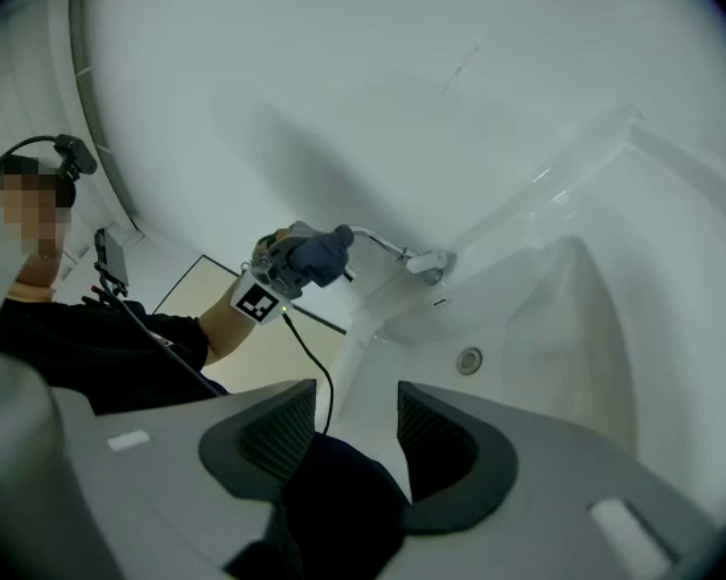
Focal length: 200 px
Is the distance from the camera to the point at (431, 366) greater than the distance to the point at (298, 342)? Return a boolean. False
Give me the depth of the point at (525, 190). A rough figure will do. It's about 29 centimeters away.
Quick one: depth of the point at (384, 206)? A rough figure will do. It's 45 centimeters away.
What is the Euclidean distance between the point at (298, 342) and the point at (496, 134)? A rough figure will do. 119 centimeters
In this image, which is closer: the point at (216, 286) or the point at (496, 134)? The point at (496, 134), I think.
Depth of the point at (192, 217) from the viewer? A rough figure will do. I'd say 78 centimeters.
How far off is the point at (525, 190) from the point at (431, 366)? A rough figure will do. Somewhere around 47 centimeters.
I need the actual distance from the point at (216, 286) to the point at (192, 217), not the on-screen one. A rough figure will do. About 47 centimeters, straight-line.
